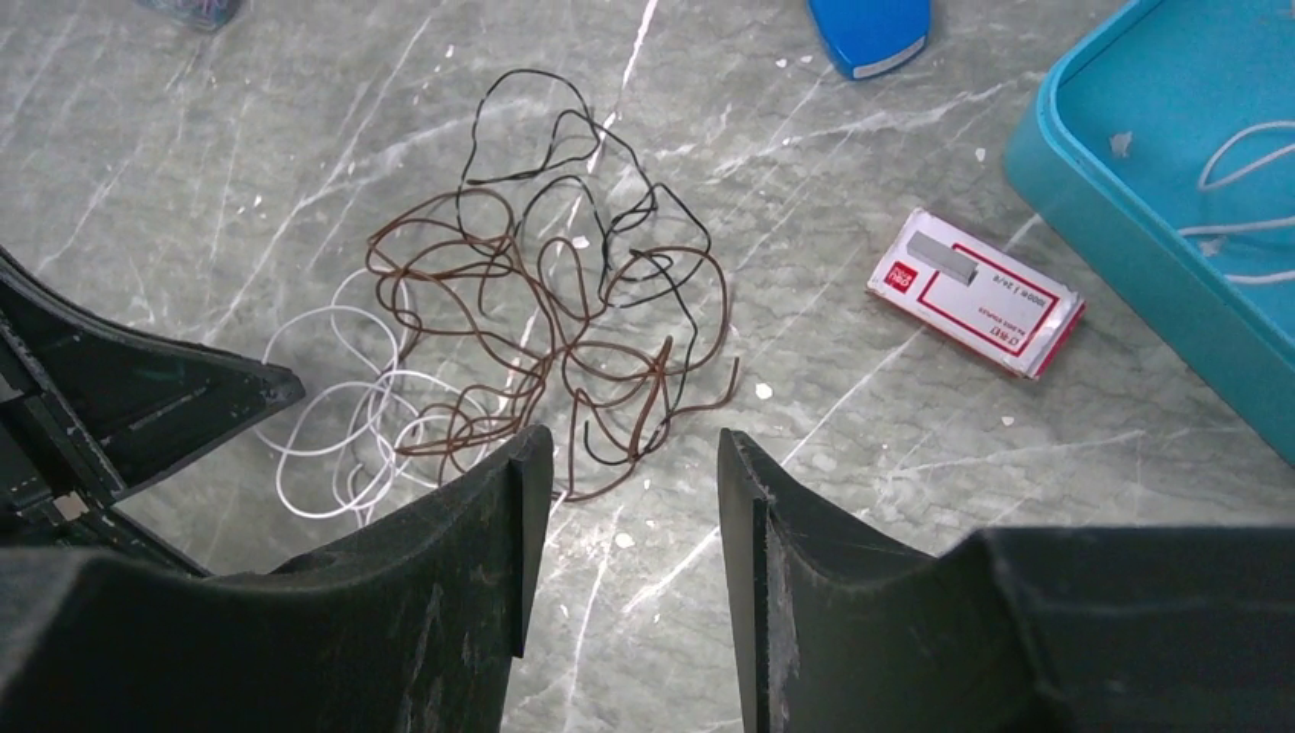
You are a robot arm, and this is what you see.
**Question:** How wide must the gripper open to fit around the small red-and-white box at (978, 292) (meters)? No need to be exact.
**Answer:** 0.04

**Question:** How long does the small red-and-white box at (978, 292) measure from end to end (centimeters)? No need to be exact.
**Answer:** 7

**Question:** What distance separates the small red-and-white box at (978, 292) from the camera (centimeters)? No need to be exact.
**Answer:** 25

